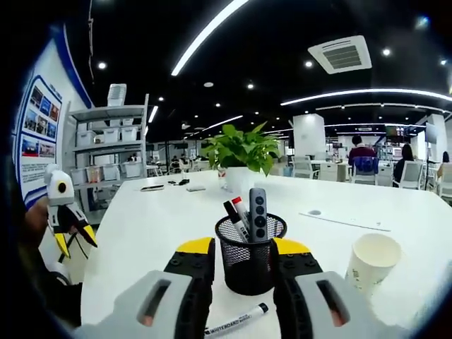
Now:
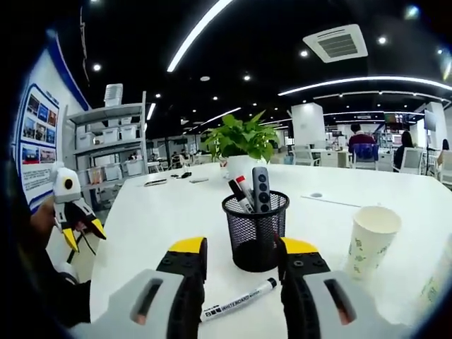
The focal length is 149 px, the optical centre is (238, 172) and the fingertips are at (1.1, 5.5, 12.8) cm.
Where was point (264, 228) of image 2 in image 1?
[259, 254]
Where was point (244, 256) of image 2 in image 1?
[237, 279]
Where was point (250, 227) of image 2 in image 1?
[243, 252]
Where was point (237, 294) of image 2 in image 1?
[227, 317]
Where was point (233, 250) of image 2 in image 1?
[225, 271]
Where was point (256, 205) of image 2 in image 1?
[251, 229]
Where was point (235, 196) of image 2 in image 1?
[230, 218]
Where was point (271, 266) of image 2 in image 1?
[264, 289]
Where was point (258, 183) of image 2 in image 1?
[255, 205]
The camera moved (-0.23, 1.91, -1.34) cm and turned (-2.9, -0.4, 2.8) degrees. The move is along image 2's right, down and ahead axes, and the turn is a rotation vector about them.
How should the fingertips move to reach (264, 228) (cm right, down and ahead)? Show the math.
In image 1: (259, 254)
Lens distortion: too large to triangulate
Estimated depth: about 16.1 cm
Right of the camera: about 3.0 cm
Down from the camera: about 6.4 cm
From the fingertips = (right, down, depth) - fingertips = (3.0, 6.4, 16.1) - (1.1, 5.5, 12.8) = (1.9, 0.9, 3.3) cm
Is that point where the fingertips would close? no
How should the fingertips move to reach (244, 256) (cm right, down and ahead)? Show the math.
In image 1: (237, 279)
Lens distortion: too large to triangulate
Estimated depth: about 17.7 cm
Right of the camera: about 0.8 cm
Down from the camera: about 11.2 cm
From the fingertips = (right, down, depth) - fingertips = (0.8, 11.2, 17.7) - (1.1, 5.5, 12.8) = (-0.3, 5.7, 4.9) cm
Is that point where the fingertips would close? no
